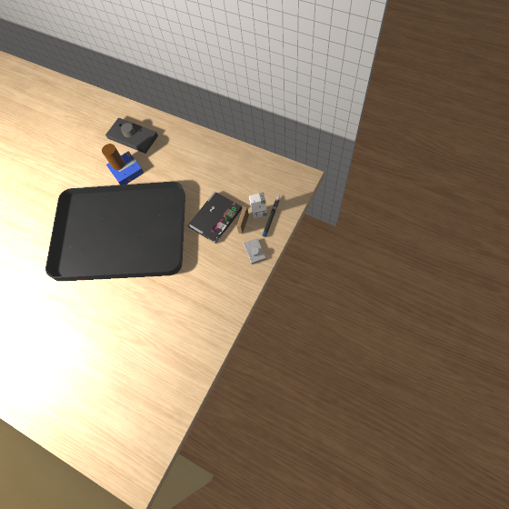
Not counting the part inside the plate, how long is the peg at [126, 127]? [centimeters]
2
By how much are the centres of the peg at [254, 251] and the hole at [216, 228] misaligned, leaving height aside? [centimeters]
12
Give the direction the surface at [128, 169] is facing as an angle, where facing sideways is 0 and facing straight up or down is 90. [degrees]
86
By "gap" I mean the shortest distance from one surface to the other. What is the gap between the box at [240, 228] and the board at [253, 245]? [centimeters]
3
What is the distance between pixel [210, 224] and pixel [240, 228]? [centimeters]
9
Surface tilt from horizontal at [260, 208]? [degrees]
90
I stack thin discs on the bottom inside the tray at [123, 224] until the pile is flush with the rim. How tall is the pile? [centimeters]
3
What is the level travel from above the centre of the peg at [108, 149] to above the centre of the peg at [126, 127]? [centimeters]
12
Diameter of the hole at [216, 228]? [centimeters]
2
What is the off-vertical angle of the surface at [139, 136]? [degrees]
89
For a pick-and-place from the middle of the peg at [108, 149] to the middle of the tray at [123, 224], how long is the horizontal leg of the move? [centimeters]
21
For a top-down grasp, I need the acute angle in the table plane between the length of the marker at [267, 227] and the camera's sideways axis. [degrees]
71
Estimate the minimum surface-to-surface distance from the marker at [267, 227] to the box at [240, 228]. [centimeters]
5
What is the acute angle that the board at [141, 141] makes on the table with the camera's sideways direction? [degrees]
27
